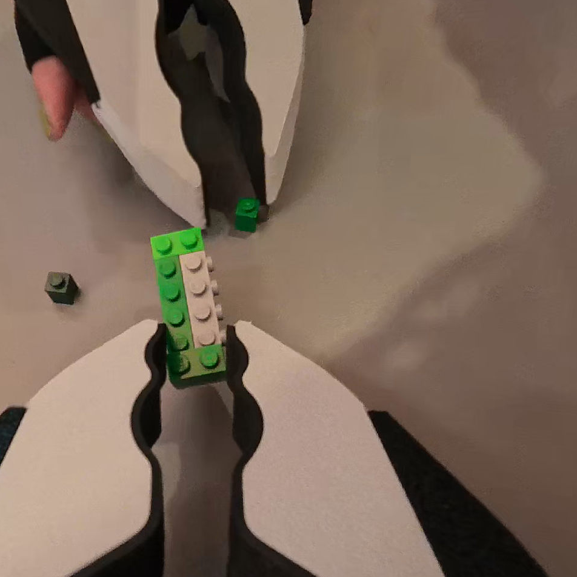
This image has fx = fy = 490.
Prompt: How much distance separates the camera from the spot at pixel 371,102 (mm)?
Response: Approximately 233 millimeters.

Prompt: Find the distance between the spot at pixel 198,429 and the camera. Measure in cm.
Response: 15.5 centimeters.

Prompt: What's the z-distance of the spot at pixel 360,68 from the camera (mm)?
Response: It's 242 millimeters away.

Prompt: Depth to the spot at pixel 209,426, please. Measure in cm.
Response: Looks like 15.6 centimeters.

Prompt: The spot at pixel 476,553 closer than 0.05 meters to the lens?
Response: no

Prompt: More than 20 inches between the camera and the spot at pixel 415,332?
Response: no

